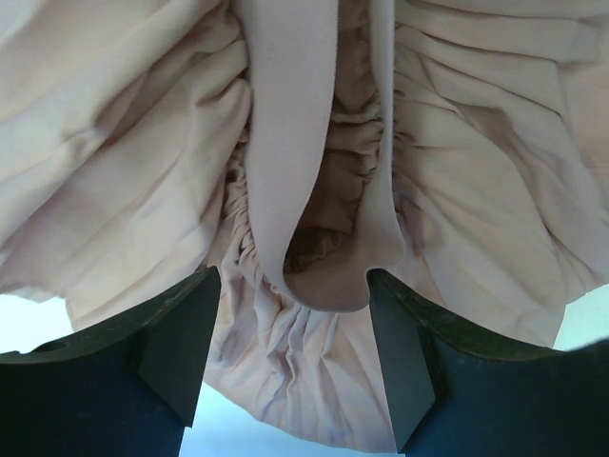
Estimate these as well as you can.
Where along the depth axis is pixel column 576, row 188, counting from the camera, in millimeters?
Approx. 157 mm
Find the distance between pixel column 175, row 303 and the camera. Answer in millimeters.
Approx. 104 mm
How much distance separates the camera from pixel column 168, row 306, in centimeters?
Approx. 10.1 cm
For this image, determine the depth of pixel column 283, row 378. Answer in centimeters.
Approx. 25.9 cm
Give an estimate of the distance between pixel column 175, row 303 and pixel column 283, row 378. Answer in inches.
Approx. 7.0 in
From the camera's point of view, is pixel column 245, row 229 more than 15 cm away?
Yes
